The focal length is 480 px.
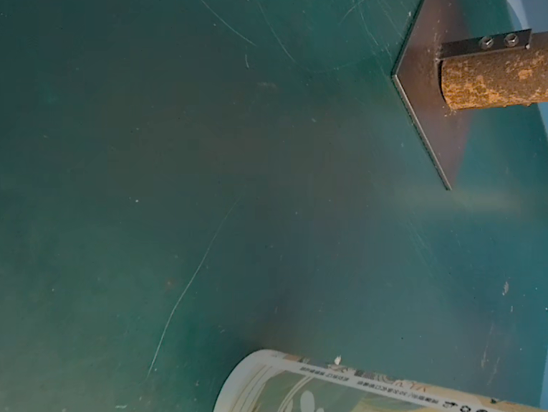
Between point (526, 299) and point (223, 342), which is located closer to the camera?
point (223, 342)

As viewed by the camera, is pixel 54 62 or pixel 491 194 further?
pixel 491 194

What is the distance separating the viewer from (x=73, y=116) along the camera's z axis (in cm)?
18.8

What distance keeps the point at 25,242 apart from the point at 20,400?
50 millimetres

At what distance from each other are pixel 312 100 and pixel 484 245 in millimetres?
320

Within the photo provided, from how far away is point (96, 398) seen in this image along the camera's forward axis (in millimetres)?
209

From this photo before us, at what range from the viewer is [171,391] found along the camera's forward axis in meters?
0.234

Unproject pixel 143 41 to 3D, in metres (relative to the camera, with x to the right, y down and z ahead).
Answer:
(-0.052, -0.064, 0.203)

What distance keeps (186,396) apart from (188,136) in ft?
0.362

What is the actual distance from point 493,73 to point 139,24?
0.919ft

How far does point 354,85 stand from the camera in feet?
1.010

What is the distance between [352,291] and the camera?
1.076ft

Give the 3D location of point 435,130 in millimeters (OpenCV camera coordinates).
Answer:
(139, -60, 391)

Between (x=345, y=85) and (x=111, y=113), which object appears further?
(x=345, y=85)

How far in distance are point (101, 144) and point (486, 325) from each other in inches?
18.49

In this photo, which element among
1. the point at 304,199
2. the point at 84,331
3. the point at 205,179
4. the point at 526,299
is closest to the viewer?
the point at 84,331

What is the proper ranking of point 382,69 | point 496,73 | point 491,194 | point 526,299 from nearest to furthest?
point 382,69
point 496,73
point 491,194
point 526,299

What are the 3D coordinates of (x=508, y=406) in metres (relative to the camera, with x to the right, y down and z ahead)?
(0.088, 0.070, 0.178)

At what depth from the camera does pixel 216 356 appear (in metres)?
0.249

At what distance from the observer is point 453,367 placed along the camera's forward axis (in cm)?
46.4

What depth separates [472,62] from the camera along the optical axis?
0.364 meters

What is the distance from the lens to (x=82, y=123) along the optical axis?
19.0cm

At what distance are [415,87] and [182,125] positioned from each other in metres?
0.212
